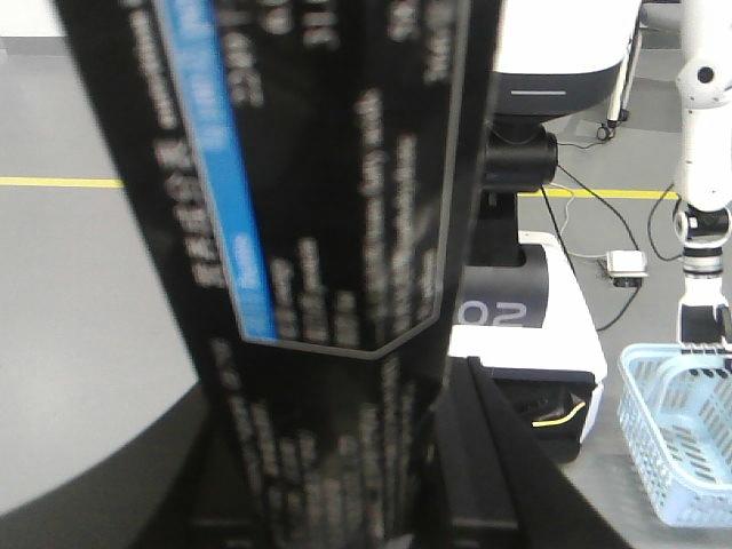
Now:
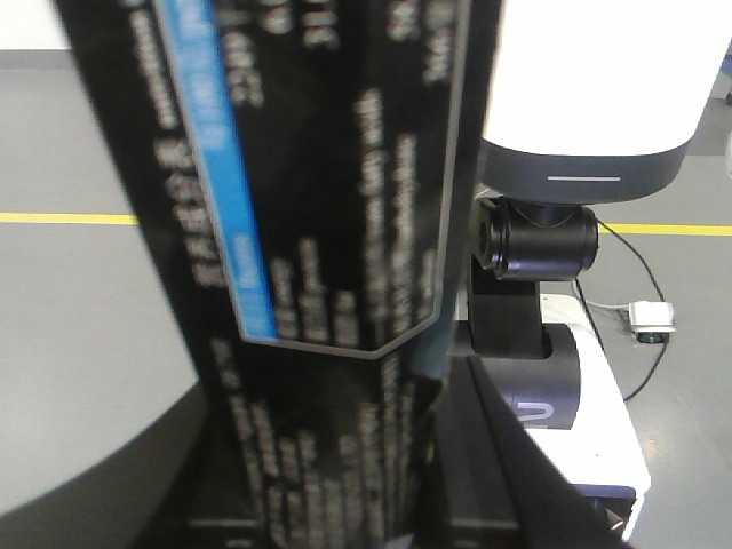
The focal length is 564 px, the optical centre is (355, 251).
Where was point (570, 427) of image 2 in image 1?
[540, 325]
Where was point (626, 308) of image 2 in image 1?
[604, 257]
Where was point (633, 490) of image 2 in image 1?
[592, 374]
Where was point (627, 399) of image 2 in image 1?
[599, 330]
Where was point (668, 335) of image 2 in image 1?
[641, 280]
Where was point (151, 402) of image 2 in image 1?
hidden
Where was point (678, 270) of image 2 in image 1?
[654, 228]
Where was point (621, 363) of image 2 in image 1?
[597, 302]
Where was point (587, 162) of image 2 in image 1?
[541, 81]
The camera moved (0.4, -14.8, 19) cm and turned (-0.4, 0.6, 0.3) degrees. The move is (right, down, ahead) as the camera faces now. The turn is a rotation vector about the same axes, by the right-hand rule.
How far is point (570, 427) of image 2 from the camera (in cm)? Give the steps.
Same point in image 1: (540, 325)
Lens distortion: small
Corrected for the turn = (540, 325) rotated by (0.4, -0.6, -0.3) degrees = (534, 320)
Parallax in y = 320 - 427 = -107 px
Pixels from centre = 320 - 251 = 69 px
Depth = (focal length · move down - pixels from centre · move ahead) / parallax = (564 · (-14.8) - 69 · 19) / (-107) = (-8347.2 - 1311) / (-107) = -9658.2 / (-107) = 90.3 cm
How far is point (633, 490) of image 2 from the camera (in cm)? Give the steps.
Same point in image 1: (592, 374)
Lens distortion: small
Corrected for the turn = (592, 374) rotated by (0.4, -0.6, -0.3) degrees = (585, 368)
Parallax in y = 368 - 490 = -122 px
Pixels from centre = 368 - 251 = 117 px
Depth = (focal length · move down - pixels from centre · move ahead) / parallax = (564 · (-14.8) - 117 · 19) / (-122) = (-8347.2 - 2223) / (-122) = -10570.2 / (-122) = 86.6 cm
